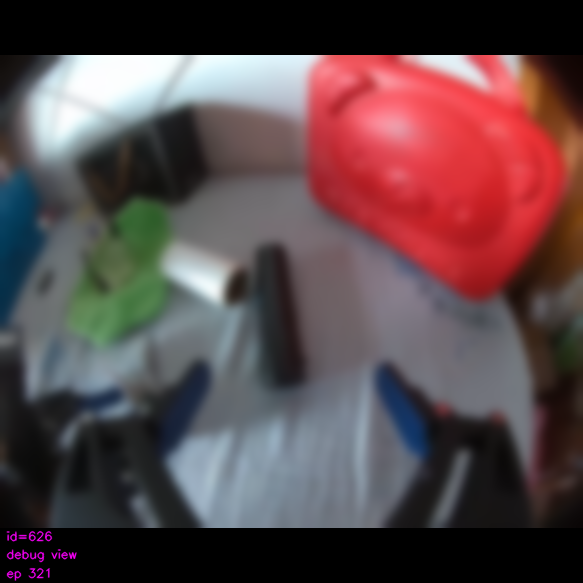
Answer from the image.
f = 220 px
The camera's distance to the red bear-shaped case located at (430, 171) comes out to 0.140 m.
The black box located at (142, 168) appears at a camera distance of 0.274 m.
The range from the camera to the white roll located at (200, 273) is 0.207 m.
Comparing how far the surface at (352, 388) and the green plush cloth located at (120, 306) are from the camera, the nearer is the surface at (352, 388).
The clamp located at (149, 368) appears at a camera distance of 0.190 m.
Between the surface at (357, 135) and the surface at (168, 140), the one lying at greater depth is the surface at (168, 140).
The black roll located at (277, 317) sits 0.194 m from the camera.
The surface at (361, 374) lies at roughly 0.191 m from the camera.
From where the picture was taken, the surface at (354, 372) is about 0.192 m away.
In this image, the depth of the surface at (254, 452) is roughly 0.156 m.
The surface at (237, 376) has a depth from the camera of 0.193 m.
